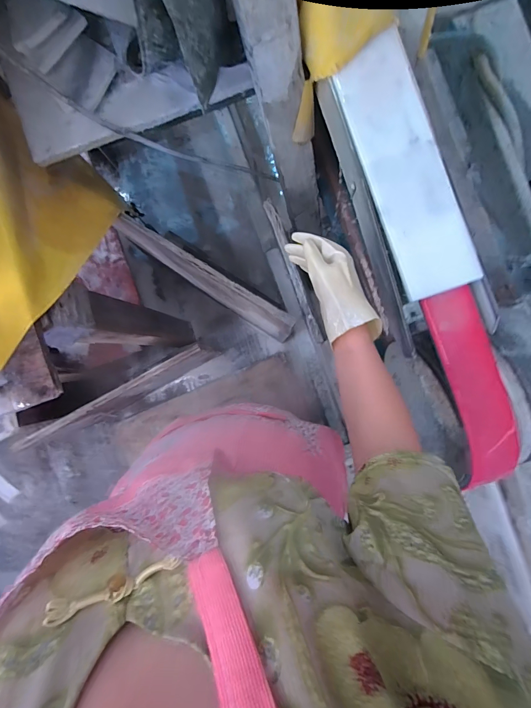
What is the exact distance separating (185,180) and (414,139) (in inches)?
41.53

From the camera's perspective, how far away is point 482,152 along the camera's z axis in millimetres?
1058

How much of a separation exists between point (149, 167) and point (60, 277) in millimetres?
983

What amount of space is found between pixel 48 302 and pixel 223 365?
780 mm

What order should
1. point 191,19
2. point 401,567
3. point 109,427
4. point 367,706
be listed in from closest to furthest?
point 367,706 < point 401,567 < point 191,19 < point 109,427

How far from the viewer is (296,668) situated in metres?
0.137

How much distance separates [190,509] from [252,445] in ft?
0.524

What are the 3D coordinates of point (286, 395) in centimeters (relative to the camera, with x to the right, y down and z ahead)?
(7.9, 15.9, 122.5)

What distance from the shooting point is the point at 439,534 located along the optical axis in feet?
0.696

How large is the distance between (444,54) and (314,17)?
102.9cm

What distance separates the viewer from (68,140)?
53.7 centimetres

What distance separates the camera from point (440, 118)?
4.062ft

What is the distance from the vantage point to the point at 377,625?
170mm

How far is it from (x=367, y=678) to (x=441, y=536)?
0.106m

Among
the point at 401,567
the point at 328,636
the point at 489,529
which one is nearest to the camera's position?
the point at 328,636

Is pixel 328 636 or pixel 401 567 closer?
pixel 328 636

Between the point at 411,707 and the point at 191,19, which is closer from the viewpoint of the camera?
the point at 411,707

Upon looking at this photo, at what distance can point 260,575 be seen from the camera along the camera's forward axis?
0.169 m

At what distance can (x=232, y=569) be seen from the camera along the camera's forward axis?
0.582 feet

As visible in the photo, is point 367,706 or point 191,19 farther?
point 191,19

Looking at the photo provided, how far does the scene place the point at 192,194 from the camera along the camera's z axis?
1.268 metres

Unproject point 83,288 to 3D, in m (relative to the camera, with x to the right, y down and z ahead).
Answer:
(-0.341, -0.122, 0.602)

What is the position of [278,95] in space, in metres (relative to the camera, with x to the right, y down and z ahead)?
(0.019, -0.379, 0.472)
